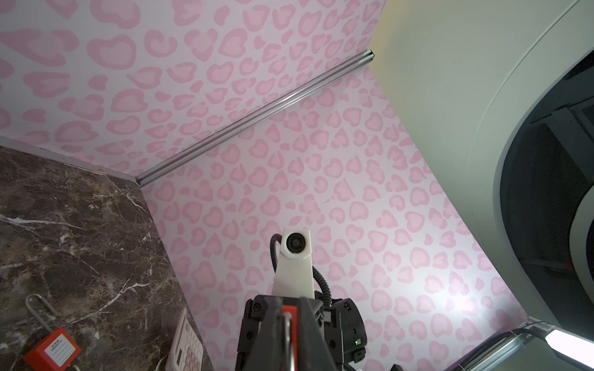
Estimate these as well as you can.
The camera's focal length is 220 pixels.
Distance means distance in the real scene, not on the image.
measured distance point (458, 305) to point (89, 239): 1.07 m
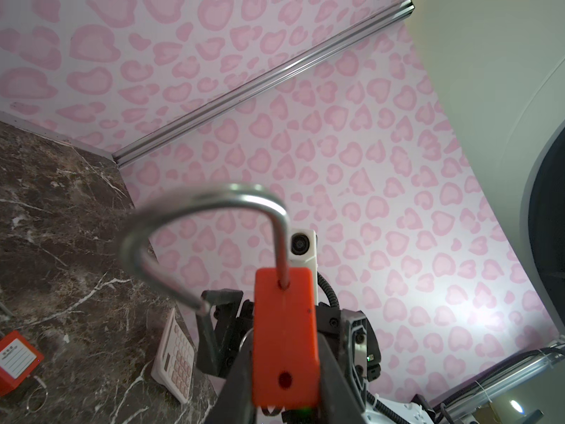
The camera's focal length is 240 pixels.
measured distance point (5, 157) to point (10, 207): 0.09 m
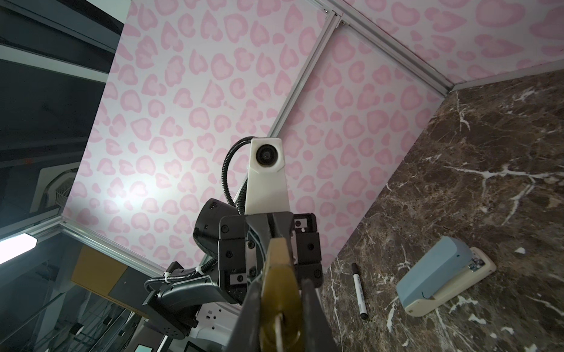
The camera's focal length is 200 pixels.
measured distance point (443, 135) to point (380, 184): 0.24 m
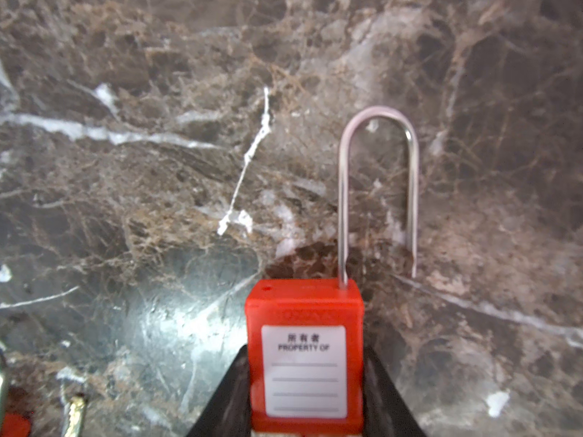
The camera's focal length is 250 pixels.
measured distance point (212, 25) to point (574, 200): 0.14 m
